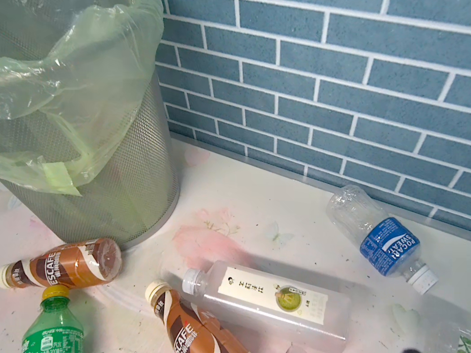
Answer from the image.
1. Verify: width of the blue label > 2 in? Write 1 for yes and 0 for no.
1
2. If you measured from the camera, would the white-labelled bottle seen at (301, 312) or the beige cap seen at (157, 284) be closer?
The white-labelled bottle.
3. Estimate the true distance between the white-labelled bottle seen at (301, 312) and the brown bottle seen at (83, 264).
11.0 in.
